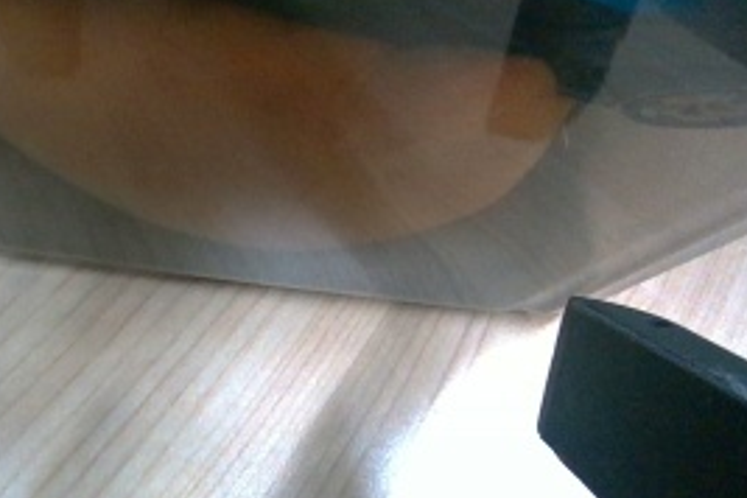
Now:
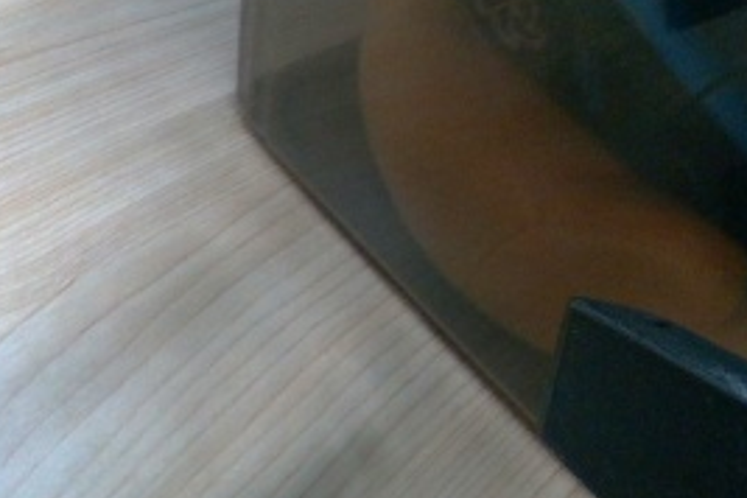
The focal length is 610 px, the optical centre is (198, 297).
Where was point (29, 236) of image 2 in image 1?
out of view
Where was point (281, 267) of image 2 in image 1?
out of view
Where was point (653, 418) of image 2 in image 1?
on the gripper
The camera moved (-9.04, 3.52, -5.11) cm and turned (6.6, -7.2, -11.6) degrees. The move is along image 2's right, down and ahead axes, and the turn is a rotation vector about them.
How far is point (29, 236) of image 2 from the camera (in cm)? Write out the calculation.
Same point in image 1: out of view, so can't triangulate
Depth: about 17.3 cm
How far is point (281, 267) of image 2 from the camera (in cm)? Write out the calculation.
Same point in image 1: out of view, so can't triangulate
Depth: about 17.5 cm
